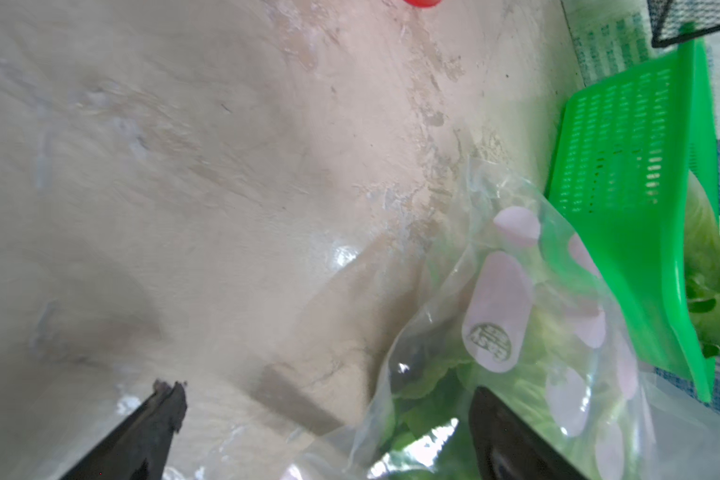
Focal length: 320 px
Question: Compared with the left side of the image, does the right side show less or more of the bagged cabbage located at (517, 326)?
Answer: More.

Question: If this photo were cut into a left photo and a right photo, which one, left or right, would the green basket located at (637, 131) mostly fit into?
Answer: Right.

